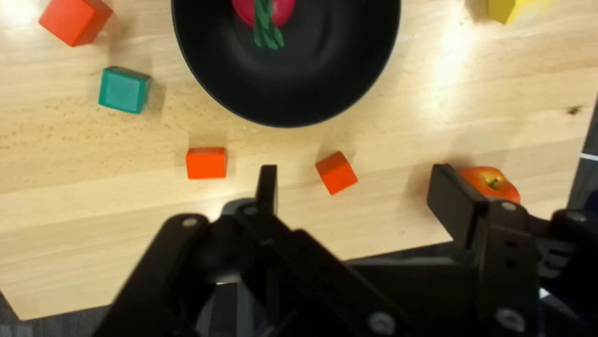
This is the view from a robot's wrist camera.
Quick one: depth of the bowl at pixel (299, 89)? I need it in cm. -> 32.5cm.
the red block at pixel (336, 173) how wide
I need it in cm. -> 3.2cm.
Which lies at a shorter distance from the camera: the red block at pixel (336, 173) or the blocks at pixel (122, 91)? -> The blocks.
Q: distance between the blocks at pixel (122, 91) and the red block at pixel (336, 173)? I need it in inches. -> 8.3in.
